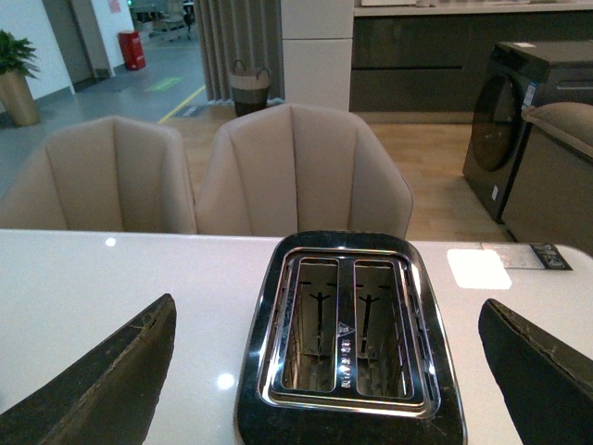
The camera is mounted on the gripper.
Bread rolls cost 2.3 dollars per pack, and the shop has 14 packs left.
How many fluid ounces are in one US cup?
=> There are 8 US fluid ounces in one US cup.
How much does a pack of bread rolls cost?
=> 2.3 dollars per pack
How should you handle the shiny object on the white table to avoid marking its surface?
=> Grip it gently by its sides.
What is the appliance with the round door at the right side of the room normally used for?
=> It is normally used for washing clothes.
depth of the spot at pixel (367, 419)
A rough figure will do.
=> Close to 234mm.
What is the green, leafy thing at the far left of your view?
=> It is a potted plant.
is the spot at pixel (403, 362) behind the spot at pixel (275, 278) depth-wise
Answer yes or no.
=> No
